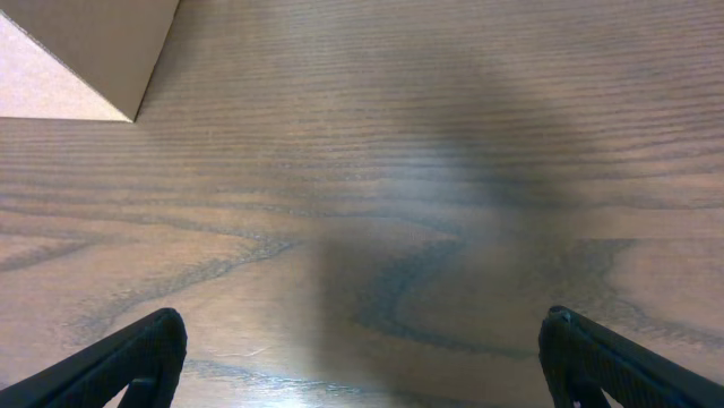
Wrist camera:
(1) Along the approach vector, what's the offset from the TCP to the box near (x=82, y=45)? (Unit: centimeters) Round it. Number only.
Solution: 13
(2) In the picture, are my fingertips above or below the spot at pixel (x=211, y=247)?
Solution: below
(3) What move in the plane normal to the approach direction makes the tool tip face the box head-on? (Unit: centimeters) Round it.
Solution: 14 left and 7 up
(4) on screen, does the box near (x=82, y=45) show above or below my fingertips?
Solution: above
